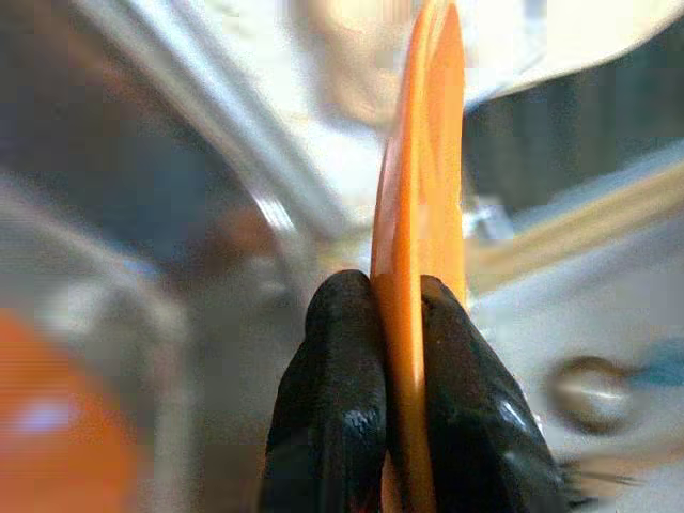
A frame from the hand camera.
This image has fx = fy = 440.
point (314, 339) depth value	0.069m
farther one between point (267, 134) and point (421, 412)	point (267, 134)
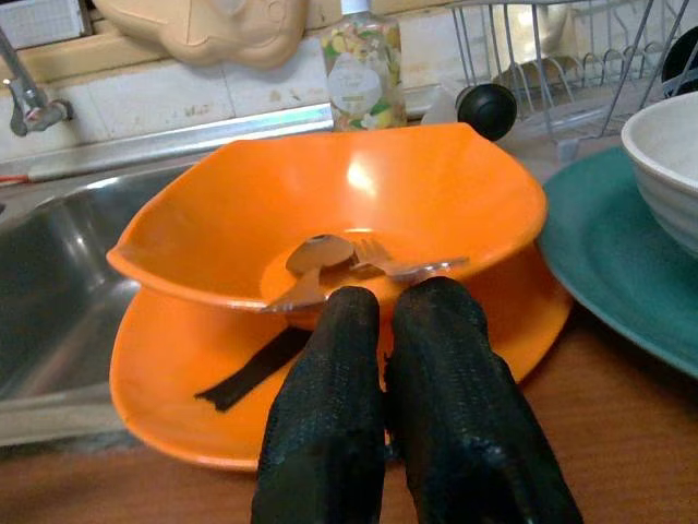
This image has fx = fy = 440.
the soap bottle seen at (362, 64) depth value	0.437m
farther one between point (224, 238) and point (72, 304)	point (72, 304)
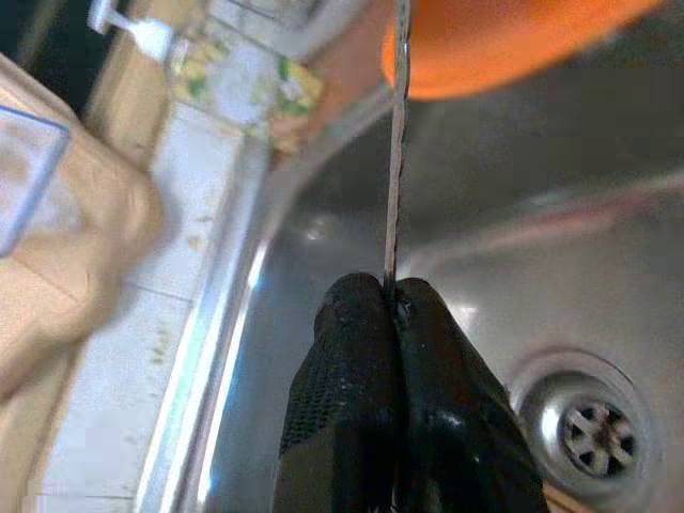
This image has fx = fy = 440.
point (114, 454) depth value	0.395m
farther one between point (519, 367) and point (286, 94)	point (286, 94)
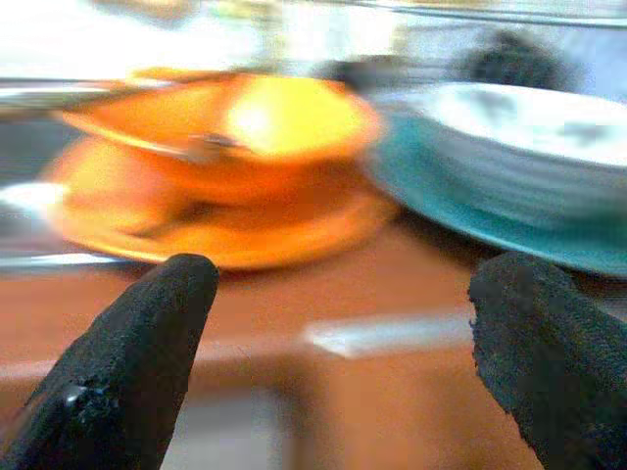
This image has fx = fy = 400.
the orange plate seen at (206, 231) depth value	0.231m
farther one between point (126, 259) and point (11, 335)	point (126, 259)
